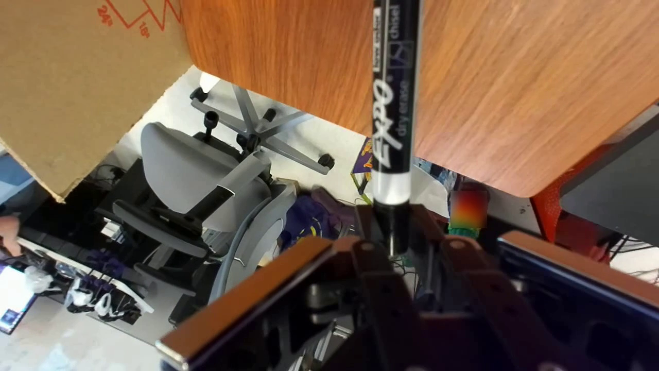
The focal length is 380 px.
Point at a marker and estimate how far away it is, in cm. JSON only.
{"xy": [394, 150], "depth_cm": 14.4}
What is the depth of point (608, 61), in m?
0.221
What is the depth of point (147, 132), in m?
1.178
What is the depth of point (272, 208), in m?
1.193
